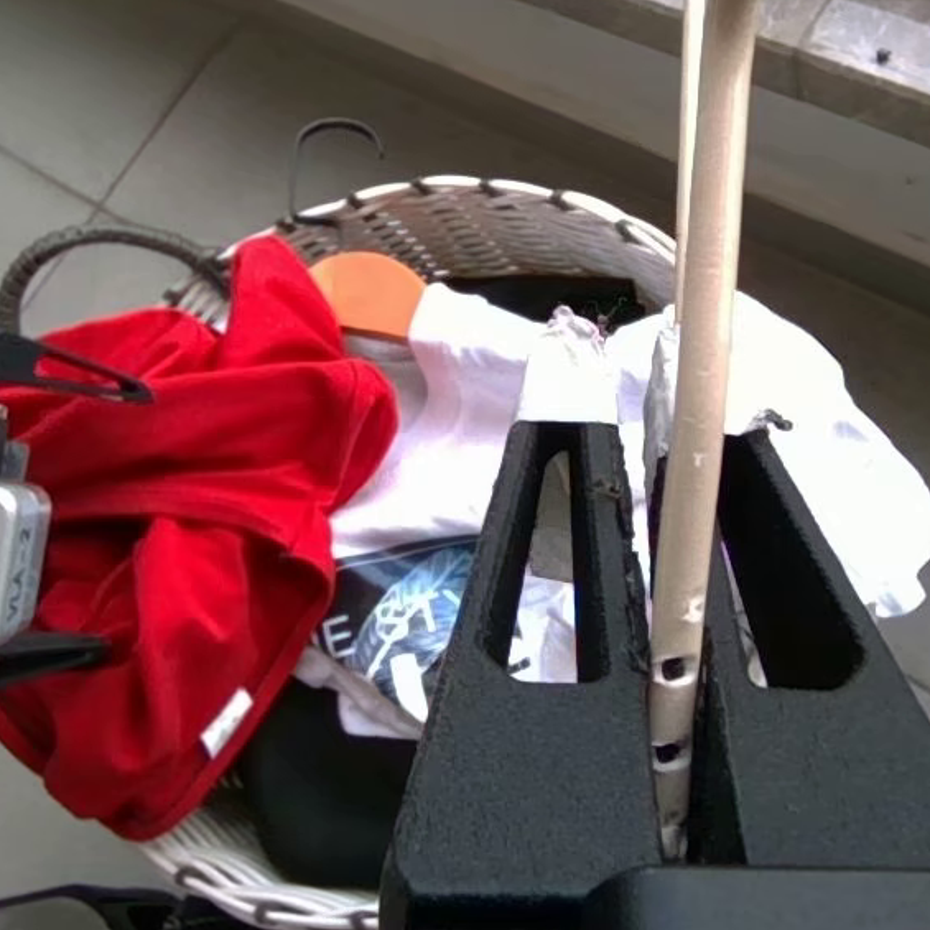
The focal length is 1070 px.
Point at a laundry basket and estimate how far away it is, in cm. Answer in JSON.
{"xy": [463, 226], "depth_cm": 53.9}
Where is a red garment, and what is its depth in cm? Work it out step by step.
Pixel: (193, 481)
Edges: (51, 793), (264, 240)
Apparent size = sqrt((264 - 51)^2 + (793 - 240)^2) = 593 px
Actual size: about 24.3 cm
Depth = focal length * actual size / apparent size = 1070 * 24.3 / 593 = 43.8 cm
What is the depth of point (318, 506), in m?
0.451
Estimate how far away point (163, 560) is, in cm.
41.3
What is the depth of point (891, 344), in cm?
77.0
